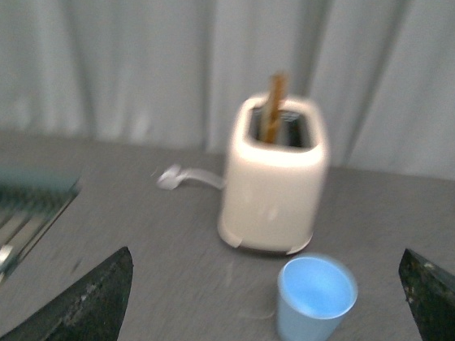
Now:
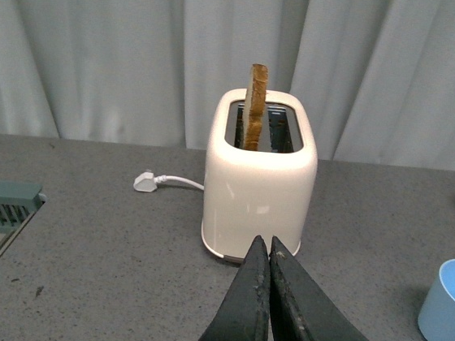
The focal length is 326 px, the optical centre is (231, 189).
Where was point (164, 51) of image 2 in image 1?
[191, 61]
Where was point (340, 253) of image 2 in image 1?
[346, 250]
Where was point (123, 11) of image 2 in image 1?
[156, 25]
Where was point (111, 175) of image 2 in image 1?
[138, 172]
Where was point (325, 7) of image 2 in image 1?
[340, 24]
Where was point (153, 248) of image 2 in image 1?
[175, 236]
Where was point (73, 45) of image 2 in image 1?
[110, 53]
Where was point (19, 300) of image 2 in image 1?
[57, 274]
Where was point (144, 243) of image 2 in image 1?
[166, 232]
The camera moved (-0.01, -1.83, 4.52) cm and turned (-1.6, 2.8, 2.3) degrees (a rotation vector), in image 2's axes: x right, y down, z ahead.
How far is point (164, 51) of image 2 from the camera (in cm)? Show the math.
Same point in image 1: (191, 61)
Lens distortion: small
With the camera's turn undone = (191, 61) rotated by (1.6, -2.8, -2.3) degrees = (169, 51)
Disparity in x = 169 - 164 = 5 px, too small to triangulate
Estimated depth ≈ 57.7 cm
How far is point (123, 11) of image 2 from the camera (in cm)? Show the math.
Same point in image 1: (156, 25)
Lens distortion: small
With the camera's turn undone = (156, 25) rotated by (1.6, -2.8, -2.3) degrees = (131, 15)
Disparity in x = 131 - 123 = 8 px, too small to triangulate
Estimated depth ≈ 54.0 cm
